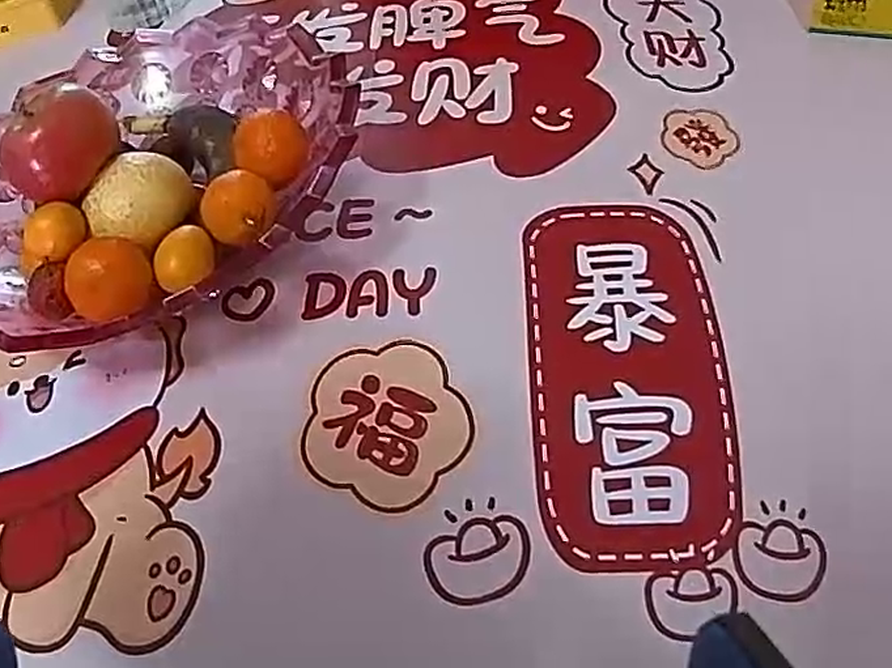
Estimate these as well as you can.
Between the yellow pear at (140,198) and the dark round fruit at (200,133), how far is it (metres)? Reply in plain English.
A straight line from the dark round fruit at (200,133) to the yellow pear at (140,198) would be 0.085 metres long.
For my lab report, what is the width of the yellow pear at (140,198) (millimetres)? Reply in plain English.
For the yellow pear at (140,198), the width is 59 millimetres.
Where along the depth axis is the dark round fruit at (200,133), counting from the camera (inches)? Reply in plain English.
The dark round fruit at (200,133) has a depth from the camera of 18.1 inches.
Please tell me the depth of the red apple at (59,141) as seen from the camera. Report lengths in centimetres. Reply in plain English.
The red apple at (59,141) has a depth from the camera of 38.3 centimetres.
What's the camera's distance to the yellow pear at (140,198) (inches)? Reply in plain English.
In camera coordinates, the yellow pear at (140,198) has a depth of 15.7 inches.
